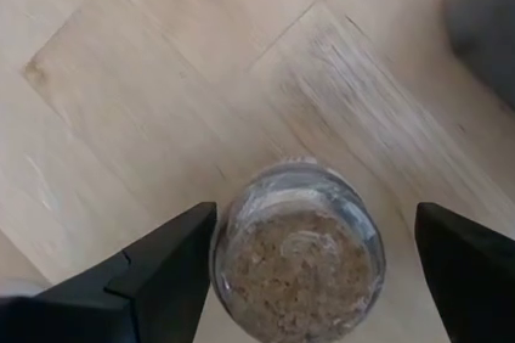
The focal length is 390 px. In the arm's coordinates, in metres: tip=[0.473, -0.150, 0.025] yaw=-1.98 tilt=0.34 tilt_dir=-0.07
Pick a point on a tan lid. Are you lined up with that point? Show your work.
Tan lid: at (298, 257)
Where the gripper would land: (317, 213)
Gap right in the image ~ -0.002 m
Gap up in the image ~ -0.004 m
Image right, in the arm's axes = (cos(yaw), sin(yaw)) = (cos(-1.98), sin(-1.98)) = (-0.398, -0.917)
Image up, in the arm's axes = (-sin(yaw), cos(yaw)) = (0.917, -0.398)
Move = gap right * image right + gap up * image up = -0.002 * (-0.398, -0.917) + (-0.004) * (0.917, -0.398) = (-0.003, 0.003) m
Target = tip + move = (0.473, -0.150) + (-0.003, 0.003) = (0.470, -0.147) m
Distance to move = sqrt((-0.003)**2 + 0.003**2) = 0.004 m
Lined up (within 0.02 m)? 0.004 < 0.02, so yes
